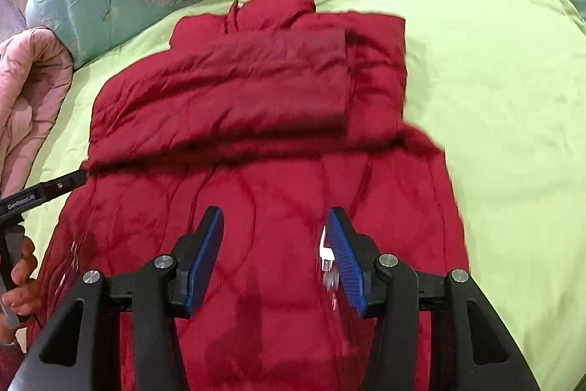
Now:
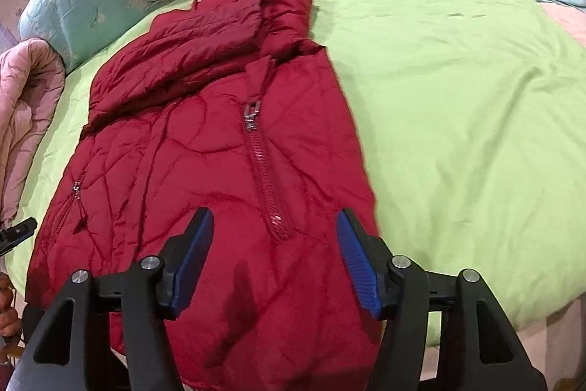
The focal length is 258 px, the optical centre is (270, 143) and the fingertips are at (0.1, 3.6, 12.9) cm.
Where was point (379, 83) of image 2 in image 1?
[497, 213]
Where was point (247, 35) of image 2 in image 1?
[331, 105]
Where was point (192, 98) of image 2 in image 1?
[230, 176]
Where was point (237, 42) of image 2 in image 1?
[314, 114]
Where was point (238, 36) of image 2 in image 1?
[316, 103]
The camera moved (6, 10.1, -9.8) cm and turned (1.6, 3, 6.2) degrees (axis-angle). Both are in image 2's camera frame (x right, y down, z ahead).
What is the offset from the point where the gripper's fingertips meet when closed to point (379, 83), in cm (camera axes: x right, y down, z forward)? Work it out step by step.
Same point in image 1: (497, 213)
Lens distortion: too large to triangulate
Depth ≈ 24.9 cm
Right of the camera ≈ 11.5 cm
Down from the camera ≈ -6.2 cm
Offset = (right, down, depth) - fingertips = (11.5, -6.2, 24.9) - (0.1, 3.6, 12.9) = (11.4, -9.8, 12.0) cm
Would the fingertips close on that exact spot? no
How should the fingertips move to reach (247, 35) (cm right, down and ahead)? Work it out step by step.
Same point in image 1: (331, 105)
Lens distortion: too large to triangulate
Depth ≈ 28.4 cm
Right of the camera ≈ -2.7 cm
Down from the camera ≈ -12.7 cm
Offset = (right, down, depth) - fingertips = (-2.7, -12.7, 28.4) - (0.1, 3.6, 12.9) = (-2.8, -16.3, 15.5) cm
Would the fingertips close on that exact spot? no
